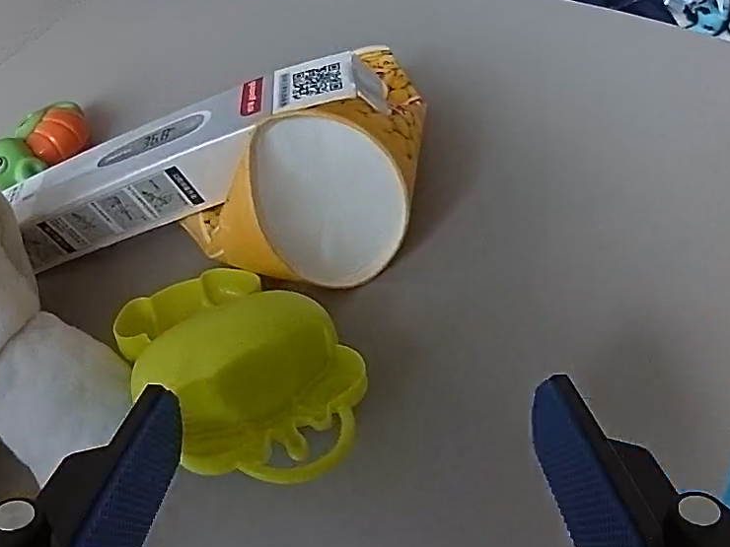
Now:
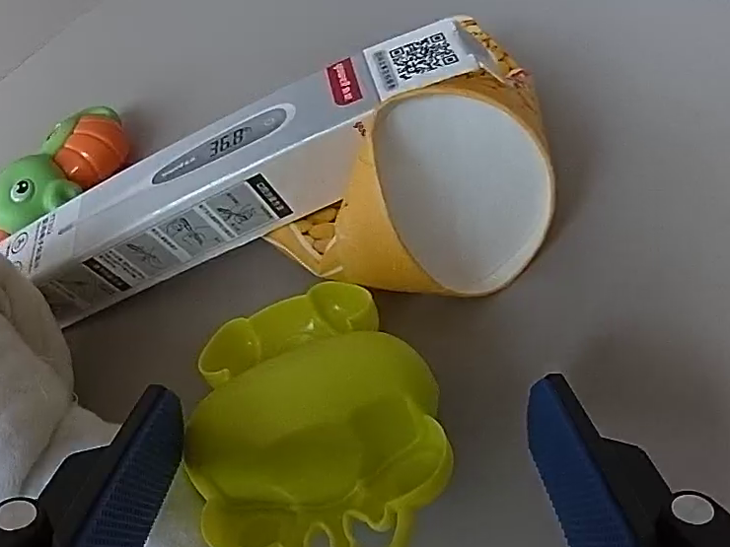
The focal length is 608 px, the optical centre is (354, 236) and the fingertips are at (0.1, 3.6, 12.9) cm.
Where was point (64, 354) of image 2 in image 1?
[33, 281]
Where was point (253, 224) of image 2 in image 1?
[171, 207]
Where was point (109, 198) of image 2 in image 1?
[64, 175]
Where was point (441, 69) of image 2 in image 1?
[325, 94]
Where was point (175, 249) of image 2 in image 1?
[110, 222]
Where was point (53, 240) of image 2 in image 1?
[18, 205]
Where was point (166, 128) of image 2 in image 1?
[120, 121]
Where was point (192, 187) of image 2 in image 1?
[124, 172]
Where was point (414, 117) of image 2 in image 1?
[287, 135]
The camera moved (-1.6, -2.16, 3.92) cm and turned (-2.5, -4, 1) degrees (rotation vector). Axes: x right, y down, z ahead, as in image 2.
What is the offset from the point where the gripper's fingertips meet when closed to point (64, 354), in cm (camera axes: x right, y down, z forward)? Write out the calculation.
In image 1: (33, 281)
Lens distortion: large, but it has little effect on this depth
With the camera's turn undone = (33, 281) rotated by (2.5, 4, -1) degrees = (87, 258)
Shift in y = 258 - 354 = -96 px
Pixels from centre = 258 - 236 = 22 px
Depth = (focal length · move down - pixels from centre · move ahead) / shift = (608 · (-2.16) - 22 · 3.92) / (-96) = (-1313.28 - 86.24) / (-96) = -1399.52 / (-96) = 14.6 cm
Right of the camera ≈ -7.7 cm
Down from the camera ≈ 3.1 cm
From the fingertips = (right, down, depth) - fingertips = (-7.7, 3.1, 14.6) - (0.1, 3.6, 12.9) = (-7.8, -0.5, 1.7) cm
If I closed now, would that point be between the fingertips? no
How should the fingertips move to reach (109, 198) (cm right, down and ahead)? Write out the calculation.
In image 1: (64, 175)
Lens distortion: too large to triangulate
Depth by eye ≈ 16.9 cm
Right of the camera ≈ -7.3 cm
Down from the camera ≈ -1.1 cm
From the fingertips = (right, down, depth) - fingertips = (-7.3, -1.1, 16.9) - (0.1, 3.6, 12.9) = (-7.4, -4.7, 4.0) cm
If I closed now, would that point be between the fingertips? no
